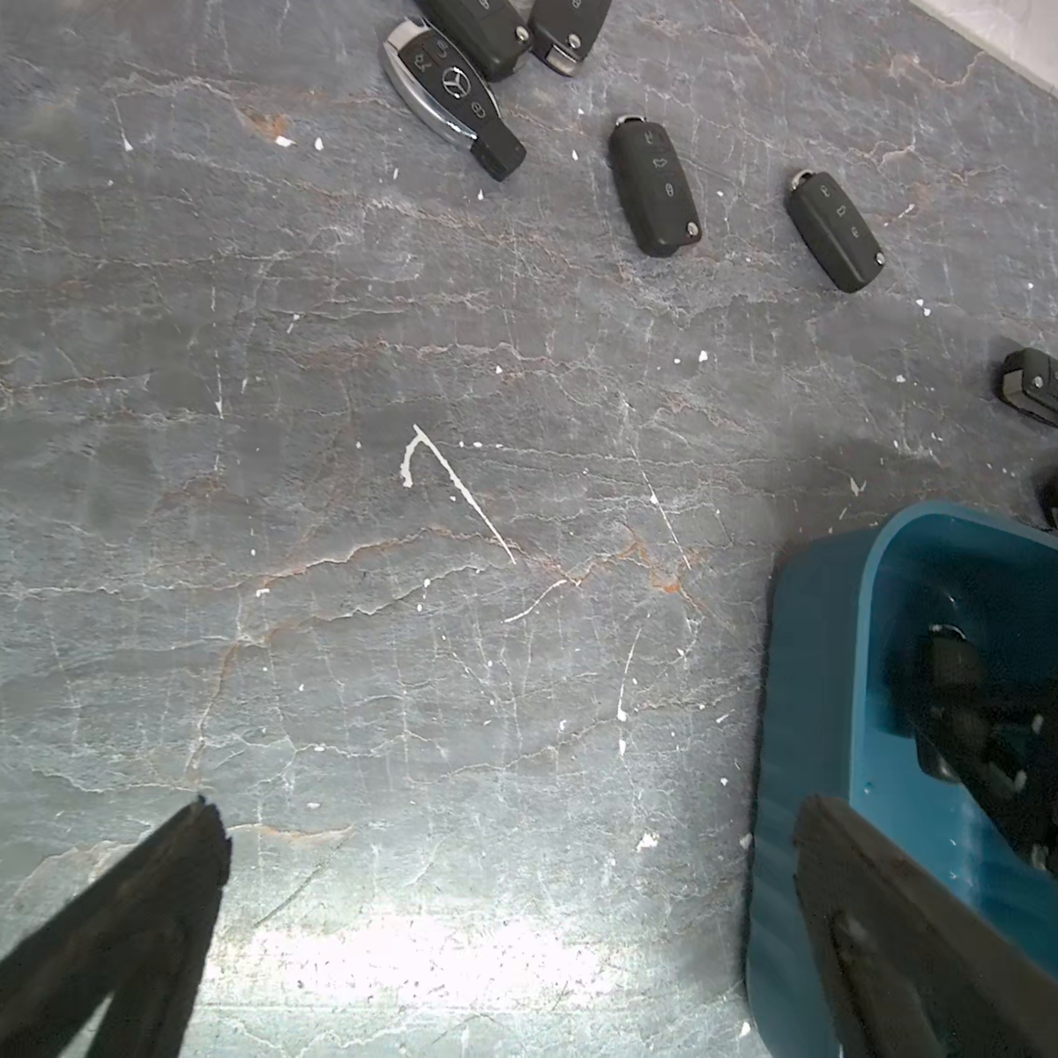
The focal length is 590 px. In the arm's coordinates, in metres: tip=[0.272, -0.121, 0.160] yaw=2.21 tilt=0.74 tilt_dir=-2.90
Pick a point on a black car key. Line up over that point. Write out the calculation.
Black car key: pixel (655, 196)
Where the gripper would land: (386, 721)
Error right in the image ≈ 0.117 m
Error up in the image ≈ 0.227 m
Image right, in the arm's axes = (cos(yaw), sin(yaw)) = (cos(2.21), sin(2.21)) = (-0.597, 0.803)
Image up, in the arm's axes = (-sin(yaw), cos(yaw)) = (-0.803, -0.597)
Move = error right * image right + error up * image up = 0.117 * (-0.597, 0.803) + 0.227 * (-0.803, -0.597) = (-0.252, -0.042) m
Goal = tip + move = (0.272, -0.121) + (-0.252, -0.042) = (0.020, -0.163) m
Distance to move = sqrt((-0.252)^2 + (-0.042)^2) = 0.255 m
Lined up to begin with (within 0.02 m)? 0.255 >= 0.02, so no
